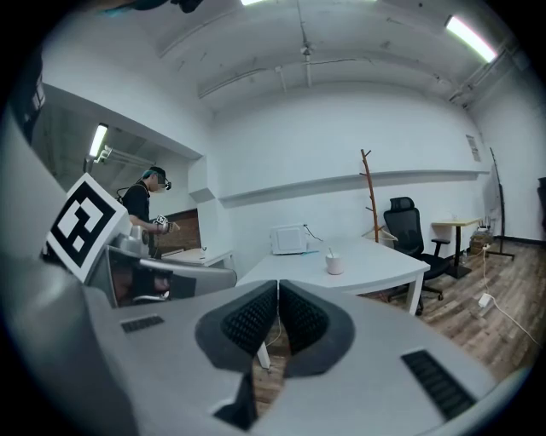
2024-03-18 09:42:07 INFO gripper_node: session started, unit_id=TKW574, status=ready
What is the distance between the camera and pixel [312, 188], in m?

1.62 metres

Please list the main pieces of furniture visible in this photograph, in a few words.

Tables, an office chair, a wooden coat stand.

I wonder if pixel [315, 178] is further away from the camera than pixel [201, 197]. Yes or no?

no

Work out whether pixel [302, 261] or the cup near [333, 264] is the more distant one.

pixel [302, 261]

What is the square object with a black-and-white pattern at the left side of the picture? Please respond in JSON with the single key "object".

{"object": "fiducial marker"}

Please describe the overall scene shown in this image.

The image is a wide-angle view of an indoor room with white walls and a wood-look floor, with a pair of dark gripper fingers in the foreground. Furniture stands beyond the gripper, and a person wearing dark clothing and headgear is standing on the left. Bright strip lights are visible overhead.

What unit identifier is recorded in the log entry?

The recorded unit identifier is TKW574.

